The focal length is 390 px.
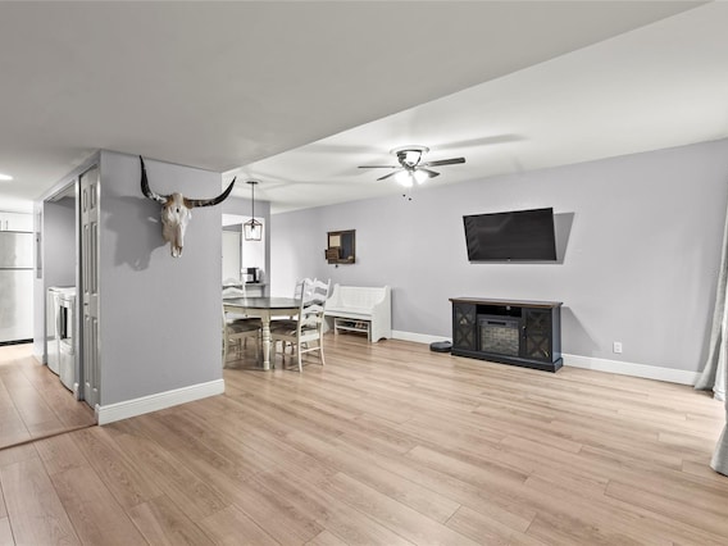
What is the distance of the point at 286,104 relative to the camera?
225 cm

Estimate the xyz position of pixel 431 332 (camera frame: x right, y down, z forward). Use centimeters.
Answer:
(106, 95, 621)

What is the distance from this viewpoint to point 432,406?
350cm

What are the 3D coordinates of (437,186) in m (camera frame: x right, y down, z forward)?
(1.13, -1.34, 6.06)

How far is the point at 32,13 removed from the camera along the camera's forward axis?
1387mm

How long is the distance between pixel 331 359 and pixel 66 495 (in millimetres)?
3349

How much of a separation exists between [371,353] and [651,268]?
3.49m

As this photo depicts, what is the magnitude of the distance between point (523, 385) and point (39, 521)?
13.2ft

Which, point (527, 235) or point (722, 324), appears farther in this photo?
point (527, 235)

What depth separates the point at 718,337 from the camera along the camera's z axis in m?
3.90

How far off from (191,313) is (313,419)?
151cm

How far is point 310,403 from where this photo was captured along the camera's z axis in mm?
3549

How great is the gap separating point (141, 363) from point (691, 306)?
17.7ft

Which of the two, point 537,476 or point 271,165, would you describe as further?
point 271,165

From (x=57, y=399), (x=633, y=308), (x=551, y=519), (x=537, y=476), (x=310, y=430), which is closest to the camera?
(x=551, y=519)

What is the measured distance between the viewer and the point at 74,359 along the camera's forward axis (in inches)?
141

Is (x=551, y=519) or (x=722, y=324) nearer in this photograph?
(x=551, y=519)

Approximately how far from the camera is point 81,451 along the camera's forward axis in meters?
2.56

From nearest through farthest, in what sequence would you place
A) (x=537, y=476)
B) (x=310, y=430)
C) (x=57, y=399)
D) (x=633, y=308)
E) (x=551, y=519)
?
1. (x=551, y=519)
2. (x=537, y=476)
3. (x=310, y=430)
4. (x=57, y=399)
5. (x=633, y=308)

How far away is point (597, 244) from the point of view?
4.69 m

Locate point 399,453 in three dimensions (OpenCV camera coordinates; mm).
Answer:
(232, 1214, 2626)

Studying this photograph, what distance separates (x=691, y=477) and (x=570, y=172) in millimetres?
3521

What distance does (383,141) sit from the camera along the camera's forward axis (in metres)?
3.81
